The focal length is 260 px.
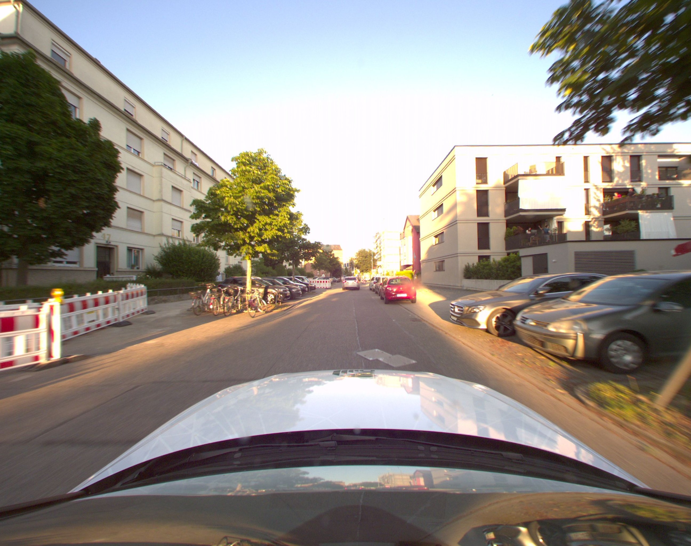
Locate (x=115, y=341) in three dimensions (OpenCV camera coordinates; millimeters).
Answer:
(-6070, 1795, 6680)

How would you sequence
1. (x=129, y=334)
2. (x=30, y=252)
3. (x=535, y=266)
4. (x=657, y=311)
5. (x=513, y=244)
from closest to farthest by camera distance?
1. (x=657, y=311)
2. (x=129, y=334)
3. (x=30, y=252)
4. (x=535, y=266)
5. (x=513, y=244)

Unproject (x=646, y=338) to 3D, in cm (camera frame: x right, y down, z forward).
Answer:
(437, 98, 381)

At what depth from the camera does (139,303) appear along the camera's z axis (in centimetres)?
1066

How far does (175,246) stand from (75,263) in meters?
5.77

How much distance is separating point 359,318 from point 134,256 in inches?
852

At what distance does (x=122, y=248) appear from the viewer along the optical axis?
19.2 meters

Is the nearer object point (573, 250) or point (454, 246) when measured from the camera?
point (573, 250)

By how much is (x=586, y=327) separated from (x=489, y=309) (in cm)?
228

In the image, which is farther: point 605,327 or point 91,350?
point 91,350

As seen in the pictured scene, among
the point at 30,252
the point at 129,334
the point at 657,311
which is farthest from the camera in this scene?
the point at 30,252

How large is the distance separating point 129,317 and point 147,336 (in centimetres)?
253

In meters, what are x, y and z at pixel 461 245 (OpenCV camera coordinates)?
(9.75, -2.22, 22.79)

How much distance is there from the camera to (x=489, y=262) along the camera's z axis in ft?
61.2

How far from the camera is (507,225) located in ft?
75.1

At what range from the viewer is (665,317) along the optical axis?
152 inches

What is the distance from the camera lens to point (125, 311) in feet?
28.7

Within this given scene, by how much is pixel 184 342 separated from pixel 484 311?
763 centimetres

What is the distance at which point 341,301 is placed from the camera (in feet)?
50.2

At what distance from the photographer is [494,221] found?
22.8 metres

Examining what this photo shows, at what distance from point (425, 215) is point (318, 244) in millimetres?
15898

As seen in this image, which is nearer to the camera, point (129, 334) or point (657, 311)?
point (657, 311)

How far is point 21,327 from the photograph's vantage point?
4.58 metres
